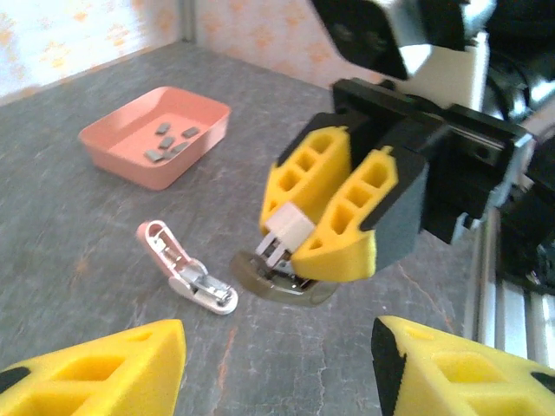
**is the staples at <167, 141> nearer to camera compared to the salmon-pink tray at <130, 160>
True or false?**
False

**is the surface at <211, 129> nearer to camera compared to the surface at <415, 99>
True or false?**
False

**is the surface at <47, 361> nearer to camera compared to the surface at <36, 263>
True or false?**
True

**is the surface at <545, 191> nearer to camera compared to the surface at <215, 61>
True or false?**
True

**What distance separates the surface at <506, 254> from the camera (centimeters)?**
40.7 cm

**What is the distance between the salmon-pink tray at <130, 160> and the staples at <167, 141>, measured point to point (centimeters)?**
10.7 cm

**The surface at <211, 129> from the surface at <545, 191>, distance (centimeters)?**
41.3 cm

